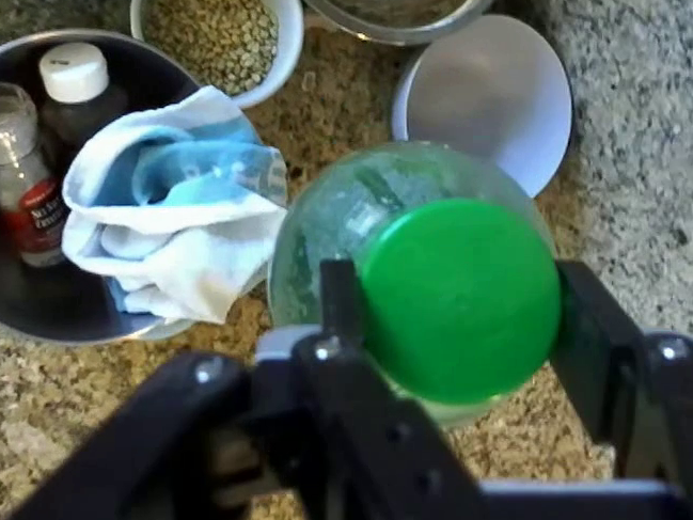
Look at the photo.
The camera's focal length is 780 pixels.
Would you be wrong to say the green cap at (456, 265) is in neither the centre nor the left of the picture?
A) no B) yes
A
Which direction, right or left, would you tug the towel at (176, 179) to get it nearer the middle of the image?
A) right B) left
A
